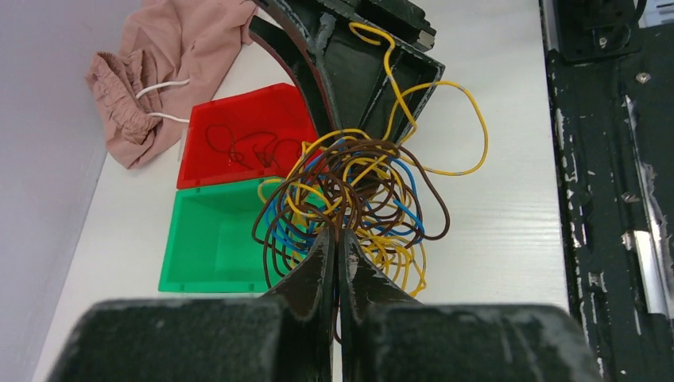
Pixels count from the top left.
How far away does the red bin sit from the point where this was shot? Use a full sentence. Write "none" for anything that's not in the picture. The range from the camera to the red bin is 44.3 centimeters.
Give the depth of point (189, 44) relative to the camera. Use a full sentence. Looking through the camera, point (189, 44) is about 60.7 centimeters away.
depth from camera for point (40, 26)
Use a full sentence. The camera is separated from point (40, 26) by 55.6 centimeters.
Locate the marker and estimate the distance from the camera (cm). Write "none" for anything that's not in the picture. none
